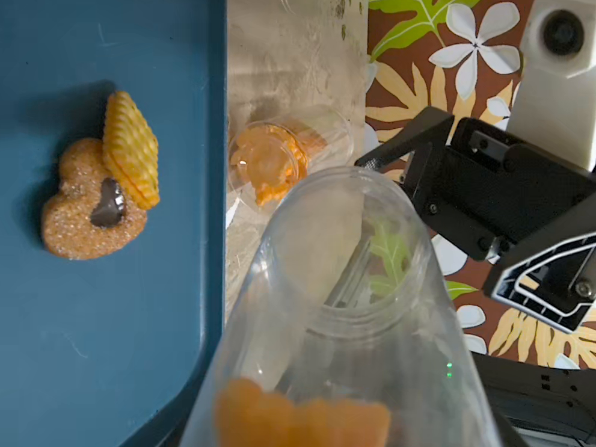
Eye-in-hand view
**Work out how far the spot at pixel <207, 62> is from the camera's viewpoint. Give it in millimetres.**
It's 254 mm away.

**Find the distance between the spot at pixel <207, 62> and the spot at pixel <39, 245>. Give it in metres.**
It's about 0.137 m.

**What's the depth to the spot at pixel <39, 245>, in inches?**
Roughly 6.9 in.

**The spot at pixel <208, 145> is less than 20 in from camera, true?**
yes

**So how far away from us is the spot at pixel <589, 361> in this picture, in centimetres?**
70.4 cm or so.

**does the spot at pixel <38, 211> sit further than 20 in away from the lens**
no

